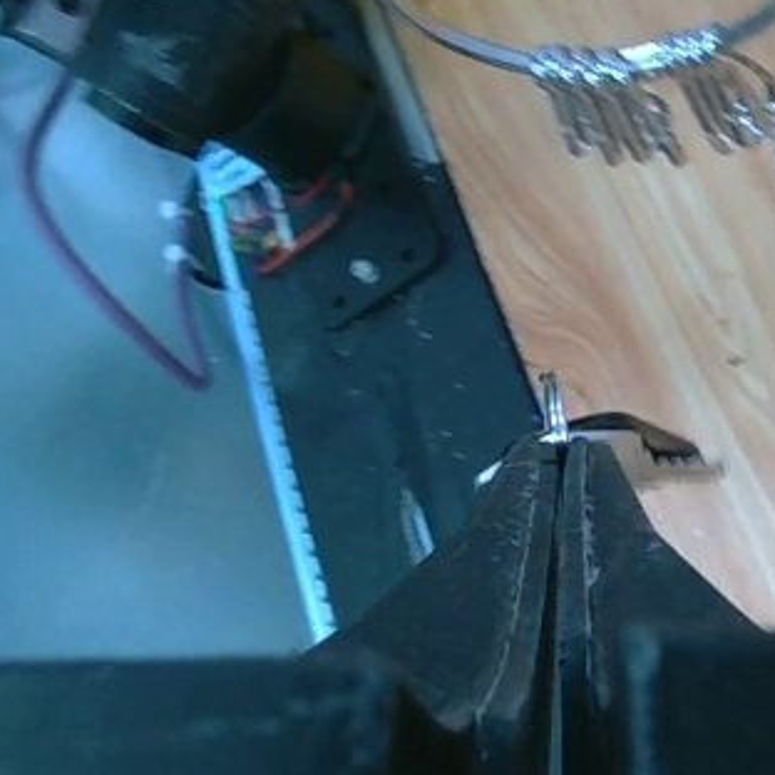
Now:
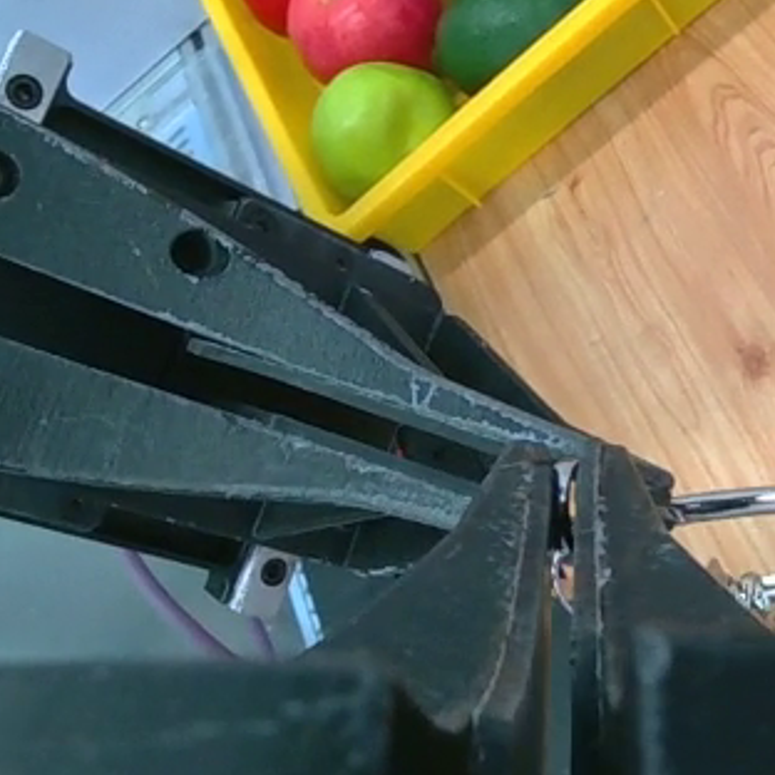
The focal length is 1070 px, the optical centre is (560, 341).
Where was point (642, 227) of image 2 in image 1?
out of view
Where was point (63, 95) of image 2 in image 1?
moved
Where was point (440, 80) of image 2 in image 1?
out of view
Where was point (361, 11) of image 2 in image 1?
out of view
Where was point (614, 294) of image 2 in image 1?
[569, 28]
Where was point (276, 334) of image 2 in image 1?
moved
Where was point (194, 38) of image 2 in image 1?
out of view
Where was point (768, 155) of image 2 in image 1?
out of view
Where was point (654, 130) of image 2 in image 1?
out of view
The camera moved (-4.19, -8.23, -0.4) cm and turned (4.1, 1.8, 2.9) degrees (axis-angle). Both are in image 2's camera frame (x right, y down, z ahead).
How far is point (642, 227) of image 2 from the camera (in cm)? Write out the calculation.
Match in image 1: out of view, so can't triangulate
Depth by eye ≈ 48.8 cm
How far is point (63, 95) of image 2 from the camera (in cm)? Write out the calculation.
Match in image 1: it moved, so can't triangulate
Depth by eye ≈ 18.5 cm
